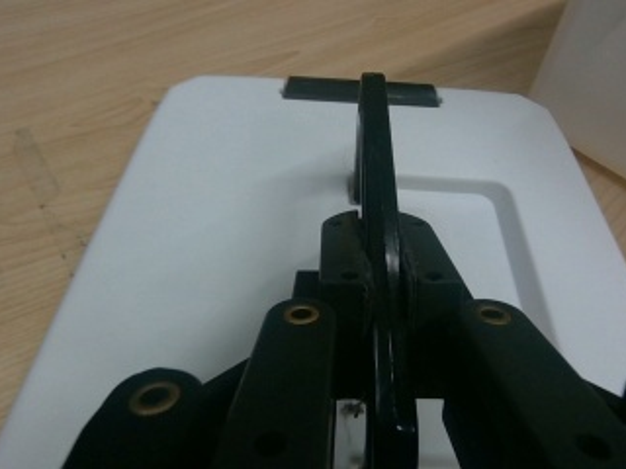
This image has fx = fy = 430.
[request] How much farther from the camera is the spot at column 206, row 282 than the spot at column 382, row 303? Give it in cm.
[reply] 4.9
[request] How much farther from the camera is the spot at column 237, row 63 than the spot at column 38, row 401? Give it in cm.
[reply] 14.9
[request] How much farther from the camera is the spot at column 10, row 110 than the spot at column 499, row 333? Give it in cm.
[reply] 15.7
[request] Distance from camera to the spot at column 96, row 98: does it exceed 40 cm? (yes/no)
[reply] No
